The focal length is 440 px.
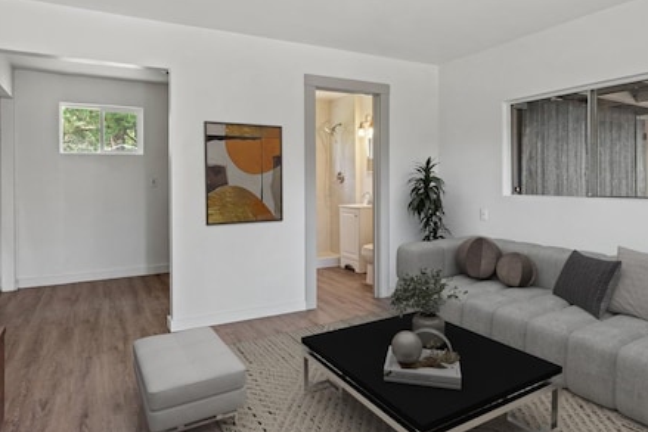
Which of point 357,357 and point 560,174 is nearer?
point 357,357

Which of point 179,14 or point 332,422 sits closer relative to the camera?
point 332,422

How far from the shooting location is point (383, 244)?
5.09 meters

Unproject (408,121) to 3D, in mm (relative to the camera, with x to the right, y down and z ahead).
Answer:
(993, -1119, 5132)

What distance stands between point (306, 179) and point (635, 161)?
9.57ft

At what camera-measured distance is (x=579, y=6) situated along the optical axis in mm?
3478

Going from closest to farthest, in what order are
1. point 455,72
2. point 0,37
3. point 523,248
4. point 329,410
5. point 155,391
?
point 155,391 → point 329,410 → point 0,37 → point 523,248 → point 455,72

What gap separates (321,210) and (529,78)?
3.88 metres

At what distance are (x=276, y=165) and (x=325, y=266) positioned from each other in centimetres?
281

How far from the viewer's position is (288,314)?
178 inches

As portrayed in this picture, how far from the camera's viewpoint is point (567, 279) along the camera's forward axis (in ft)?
10.9

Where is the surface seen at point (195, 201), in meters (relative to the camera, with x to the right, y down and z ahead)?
(-1.19, -0.14, 4.06)

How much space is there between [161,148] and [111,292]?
2126 mm

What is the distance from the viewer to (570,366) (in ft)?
9.13

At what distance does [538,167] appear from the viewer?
436 cm

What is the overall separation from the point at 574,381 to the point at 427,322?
1.10 metres

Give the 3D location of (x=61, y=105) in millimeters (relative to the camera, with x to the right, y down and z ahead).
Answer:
(-3385, -1433, 5623)

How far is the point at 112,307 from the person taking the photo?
477cm

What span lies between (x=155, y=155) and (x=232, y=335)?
11.2 feet

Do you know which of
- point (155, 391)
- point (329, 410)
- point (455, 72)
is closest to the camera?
point (155, 391)

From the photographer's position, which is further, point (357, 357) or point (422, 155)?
point (422, 155)

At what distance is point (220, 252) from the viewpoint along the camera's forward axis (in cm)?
422

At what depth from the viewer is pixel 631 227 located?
3.47 m
